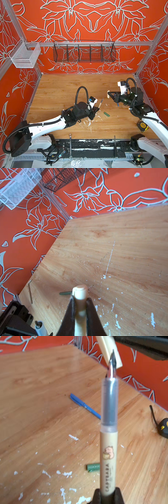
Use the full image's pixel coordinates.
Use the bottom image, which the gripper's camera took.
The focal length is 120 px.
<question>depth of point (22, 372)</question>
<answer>18.7 inches</answer>
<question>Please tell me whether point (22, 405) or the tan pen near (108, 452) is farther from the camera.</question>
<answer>point (22, 405)</answer>
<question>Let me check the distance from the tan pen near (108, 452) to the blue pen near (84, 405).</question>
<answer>13.4 inches</answer>
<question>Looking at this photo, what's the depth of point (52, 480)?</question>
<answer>10.5 inches</answer>
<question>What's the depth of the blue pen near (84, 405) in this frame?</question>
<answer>16.1 inches</answer>
